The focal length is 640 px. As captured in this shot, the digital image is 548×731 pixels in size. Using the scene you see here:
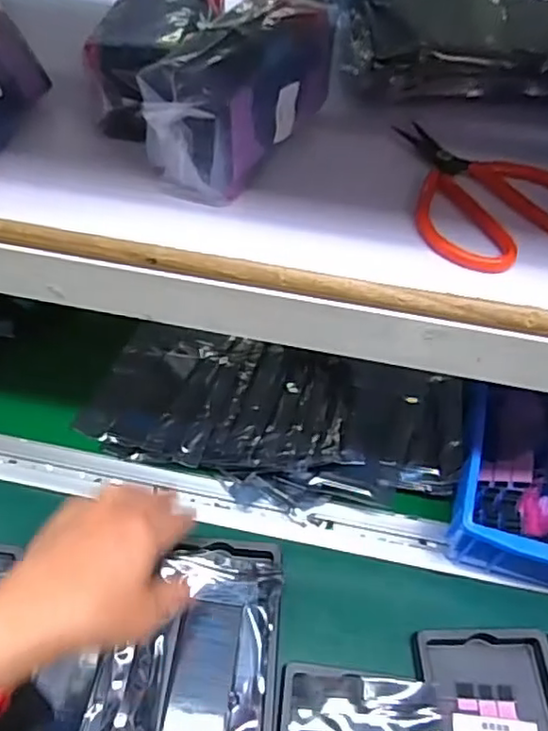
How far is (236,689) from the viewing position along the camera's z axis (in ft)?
1.327

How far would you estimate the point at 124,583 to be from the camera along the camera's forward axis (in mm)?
330

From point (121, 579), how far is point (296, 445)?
0.687ft

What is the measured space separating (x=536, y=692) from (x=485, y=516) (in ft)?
0.422

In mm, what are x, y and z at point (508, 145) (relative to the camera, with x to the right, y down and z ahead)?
(156, -143, 462)

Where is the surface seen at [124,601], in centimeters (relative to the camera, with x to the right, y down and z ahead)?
(-8.2, 12.9, 32.8)

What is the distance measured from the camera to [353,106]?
43.9 cm

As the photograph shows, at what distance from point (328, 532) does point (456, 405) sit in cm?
15.9

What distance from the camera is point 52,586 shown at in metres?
0.310

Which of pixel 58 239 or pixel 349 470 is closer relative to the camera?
pixel 58 239

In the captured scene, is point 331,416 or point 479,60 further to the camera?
point 331,416

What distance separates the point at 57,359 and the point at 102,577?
0.312 m

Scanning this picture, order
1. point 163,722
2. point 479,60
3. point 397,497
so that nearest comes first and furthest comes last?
point 163,722, point 479,60, point 397,497

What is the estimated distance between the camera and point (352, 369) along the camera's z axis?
556mm

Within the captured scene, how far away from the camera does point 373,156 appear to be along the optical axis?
414 mm

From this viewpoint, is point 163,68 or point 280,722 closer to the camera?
point 163,68

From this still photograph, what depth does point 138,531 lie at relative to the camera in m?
0.348

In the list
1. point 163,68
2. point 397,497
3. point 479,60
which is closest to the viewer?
point 163,68

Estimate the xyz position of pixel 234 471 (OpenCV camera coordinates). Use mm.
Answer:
(-33, 87, 504)

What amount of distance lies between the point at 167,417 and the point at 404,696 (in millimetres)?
279

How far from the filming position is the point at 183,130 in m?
0.345

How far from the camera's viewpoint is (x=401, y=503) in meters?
0.493

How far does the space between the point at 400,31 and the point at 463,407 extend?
11.13 inches
